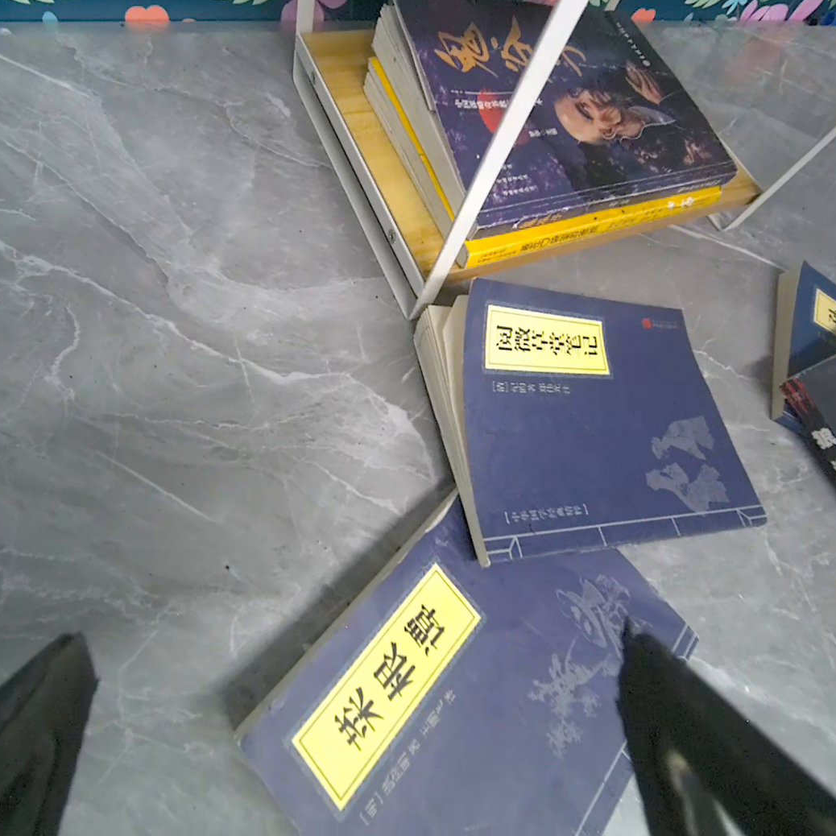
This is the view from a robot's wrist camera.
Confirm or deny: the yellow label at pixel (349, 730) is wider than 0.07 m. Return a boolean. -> False
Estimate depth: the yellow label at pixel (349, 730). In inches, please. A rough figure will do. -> 8
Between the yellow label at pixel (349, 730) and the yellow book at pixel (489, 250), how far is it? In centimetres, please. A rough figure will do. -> 22
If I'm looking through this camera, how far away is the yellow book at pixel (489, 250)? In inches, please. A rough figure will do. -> 12
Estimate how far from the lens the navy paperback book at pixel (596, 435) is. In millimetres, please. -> 291
